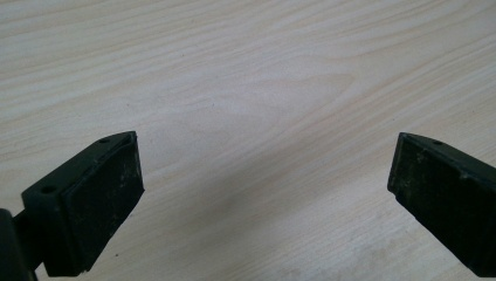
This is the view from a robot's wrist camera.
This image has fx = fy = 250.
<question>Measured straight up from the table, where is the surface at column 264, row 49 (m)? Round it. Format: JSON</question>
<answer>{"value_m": 0.00}</answer>
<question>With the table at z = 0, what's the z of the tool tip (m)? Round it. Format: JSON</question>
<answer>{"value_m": 0.05}</answer>
